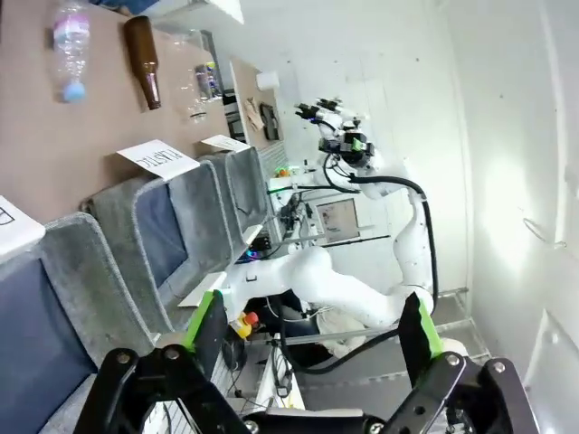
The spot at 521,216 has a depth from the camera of 218.1 cm.
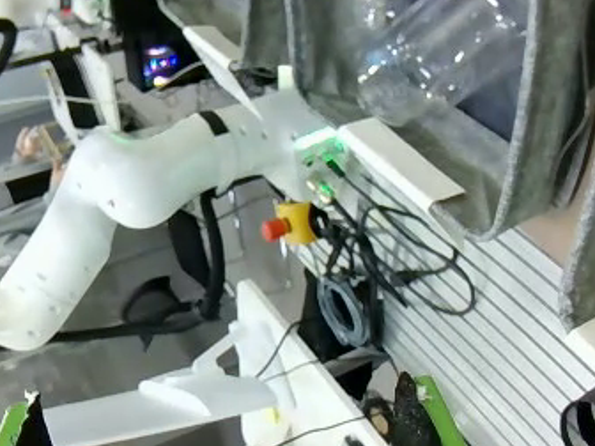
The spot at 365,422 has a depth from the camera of 97.6 cm.
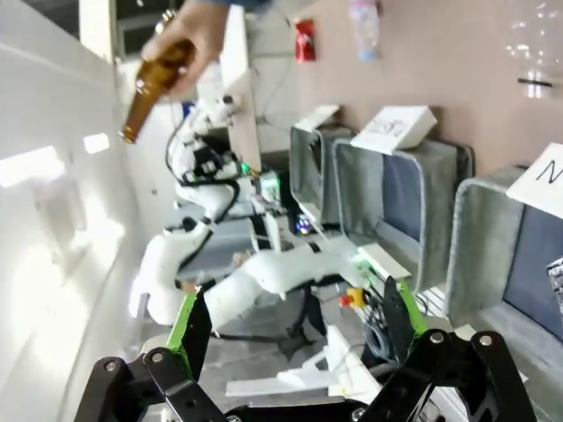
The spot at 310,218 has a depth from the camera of 86.7 cm.
